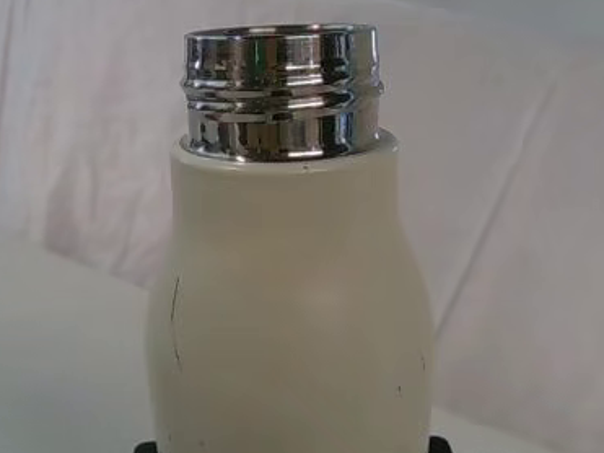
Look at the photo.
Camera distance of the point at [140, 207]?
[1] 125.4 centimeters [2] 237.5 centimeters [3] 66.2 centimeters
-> 3
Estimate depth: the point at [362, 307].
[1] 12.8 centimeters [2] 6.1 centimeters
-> 1
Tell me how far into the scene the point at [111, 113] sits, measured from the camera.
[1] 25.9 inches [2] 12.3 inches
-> 1
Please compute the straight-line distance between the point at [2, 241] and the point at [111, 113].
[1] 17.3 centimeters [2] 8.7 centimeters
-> 1
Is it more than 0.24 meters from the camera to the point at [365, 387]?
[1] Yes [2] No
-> 2
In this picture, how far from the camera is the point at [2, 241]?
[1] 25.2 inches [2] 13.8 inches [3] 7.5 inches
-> 1
